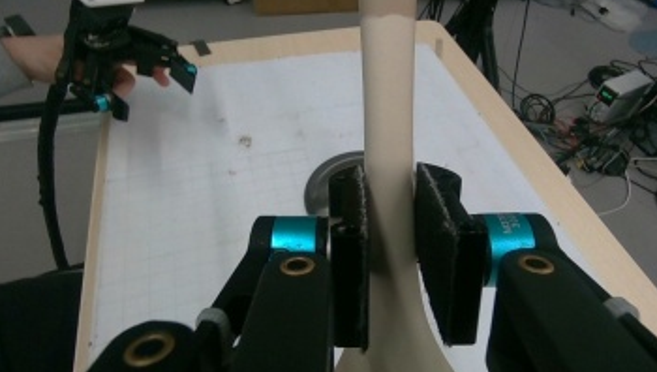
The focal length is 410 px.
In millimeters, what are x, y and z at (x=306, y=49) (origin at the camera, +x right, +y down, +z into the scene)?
(-36, -233, 700)

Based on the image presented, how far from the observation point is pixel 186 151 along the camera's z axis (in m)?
0.525

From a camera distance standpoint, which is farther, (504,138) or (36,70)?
(504,138)

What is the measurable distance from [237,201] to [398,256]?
1.286 feet

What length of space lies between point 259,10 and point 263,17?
0.130 feet

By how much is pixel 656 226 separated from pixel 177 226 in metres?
1.508

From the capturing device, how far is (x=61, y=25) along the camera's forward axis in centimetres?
182.0

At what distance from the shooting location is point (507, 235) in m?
0.076

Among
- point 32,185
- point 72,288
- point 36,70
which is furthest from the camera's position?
point 32,185

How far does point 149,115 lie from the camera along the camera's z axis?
56.7cm

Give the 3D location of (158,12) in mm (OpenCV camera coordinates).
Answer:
(-781, -801, 1911)

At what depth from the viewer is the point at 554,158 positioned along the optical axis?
1446mm

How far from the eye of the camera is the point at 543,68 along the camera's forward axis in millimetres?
1857

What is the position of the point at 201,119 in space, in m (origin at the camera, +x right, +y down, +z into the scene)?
(-0.172, -0.091, 0.564)

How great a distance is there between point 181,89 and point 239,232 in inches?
10.70

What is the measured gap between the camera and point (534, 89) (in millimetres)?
1751

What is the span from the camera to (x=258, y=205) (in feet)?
1.551

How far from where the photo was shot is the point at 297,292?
62 mm

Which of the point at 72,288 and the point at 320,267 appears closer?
the point at 320,267

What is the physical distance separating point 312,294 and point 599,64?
2.336m

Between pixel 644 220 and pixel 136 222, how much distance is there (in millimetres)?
1528

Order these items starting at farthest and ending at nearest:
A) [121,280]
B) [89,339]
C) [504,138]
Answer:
[504,138] → [121,280] → [89,339]

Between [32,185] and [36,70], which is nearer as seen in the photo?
[36,70]
